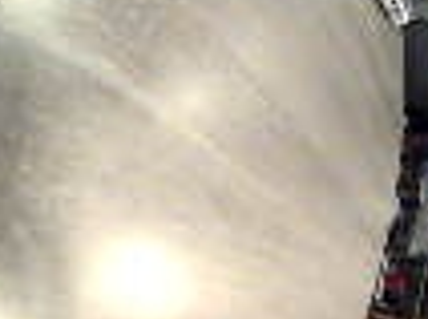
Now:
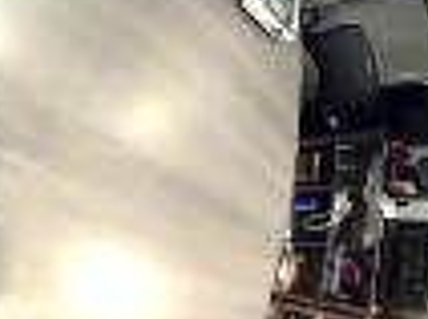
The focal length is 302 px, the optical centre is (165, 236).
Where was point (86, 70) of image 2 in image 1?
out of view
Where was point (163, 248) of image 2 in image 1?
[299, 259]
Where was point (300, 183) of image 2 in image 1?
hidden
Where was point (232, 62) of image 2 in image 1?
[361, 32]
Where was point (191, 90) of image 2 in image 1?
[335, 53]
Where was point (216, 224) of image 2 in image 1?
[344, 228]
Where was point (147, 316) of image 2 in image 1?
out of view
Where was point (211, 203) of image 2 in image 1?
[344, 202]
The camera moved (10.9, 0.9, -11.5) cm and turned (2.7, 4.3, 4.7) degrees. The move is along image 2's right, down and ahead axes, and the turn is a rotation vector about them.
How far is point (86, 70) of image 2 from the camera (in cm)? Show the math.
Same point in image 1: out of view, so can't triangulate
Depth ~ 29.8 cm
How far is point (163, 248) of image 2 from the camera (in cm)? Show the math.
Same point in image 1: (299, 259)
Lens distortion: too large to triangulate
Depth ~ 38.9 cm
